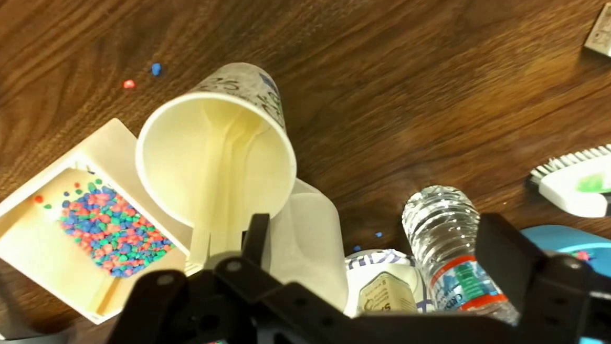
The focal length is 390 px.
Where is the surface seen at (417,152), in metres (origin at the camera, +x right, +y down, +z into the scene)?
(0.099, -0.018, 0.341)

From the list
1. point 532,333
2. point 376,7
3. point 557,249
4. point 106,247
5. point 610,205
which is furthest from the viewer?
point 106,247

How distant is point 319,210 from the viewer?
1.097 feet

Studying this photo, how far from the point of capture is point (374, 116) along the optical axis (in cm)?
32.3

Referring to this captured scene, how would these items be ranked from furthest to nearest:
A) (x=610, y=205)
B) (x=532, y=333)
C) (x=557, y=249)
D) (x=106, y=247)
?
(x=106, y=247) → (x=557, y=249) → (x=610, y=205) → (x=532, y=333)

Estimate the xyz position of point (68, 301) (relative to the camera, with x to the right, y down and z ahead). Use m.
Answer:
(-0.212, 0.116, 0.341)

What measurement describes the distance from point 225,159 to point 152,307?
16.4 cm

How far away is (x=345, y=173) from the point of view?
351mm

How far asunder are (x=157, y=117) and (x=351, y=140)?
179mm

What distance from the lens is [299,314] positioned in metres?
0.086

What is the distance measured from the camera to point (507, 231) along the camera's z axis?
5.47 inches

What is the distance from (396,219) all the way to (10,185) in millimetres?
362

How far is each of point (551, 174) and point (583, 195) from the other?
2.9 centimetres

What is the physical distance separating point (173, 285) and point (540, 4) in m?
0.309

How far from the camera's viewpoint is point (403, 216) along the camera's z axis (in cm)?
36.5

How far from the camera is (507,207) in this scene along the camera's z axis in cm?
37.5

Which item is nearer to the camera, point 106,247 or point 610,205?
point 610,205

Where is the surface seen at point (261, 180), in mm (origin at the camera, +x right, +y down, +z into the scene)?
(-28, 5, 245)

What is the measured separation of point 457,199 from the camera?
337 millimetres

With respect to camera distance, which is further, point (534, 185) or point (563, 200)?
point (534, 185)

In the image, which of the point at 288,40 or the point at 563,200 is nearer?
the point at 288,40

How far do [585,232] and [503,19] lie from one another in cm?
23.4

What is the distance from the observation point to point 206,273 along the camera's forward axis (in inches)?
4.67
